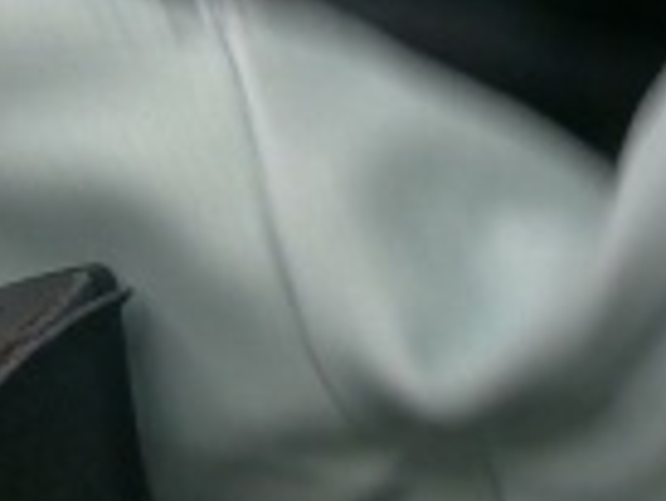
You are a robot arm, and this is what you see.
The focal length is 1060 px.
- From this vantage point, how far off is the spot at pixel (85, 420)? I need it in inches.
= 3.5
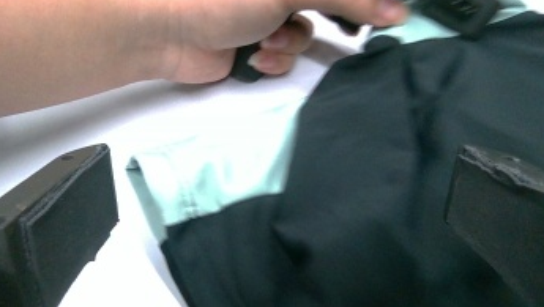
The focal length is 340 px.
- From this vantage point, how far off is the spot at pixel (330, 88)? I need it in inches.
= 7.2
